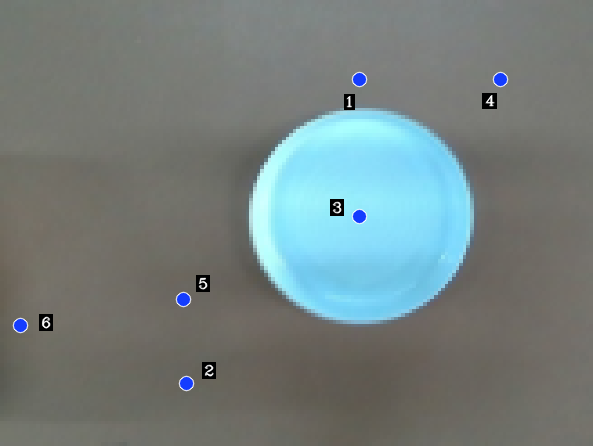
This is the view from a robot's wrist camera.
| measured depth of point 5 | 21.6 inches |
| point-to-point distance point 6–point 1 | 14.8 inches |
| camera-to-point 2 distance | 22.5 inches |
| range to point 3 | 20.1 inches |
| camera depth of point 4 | 18.7 inches |
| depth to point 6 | 22.3 inches |
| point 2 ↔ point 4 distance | 15.4 inches |
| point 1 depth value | 19.0 inches |
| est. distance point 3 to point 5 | 6.9 inches |
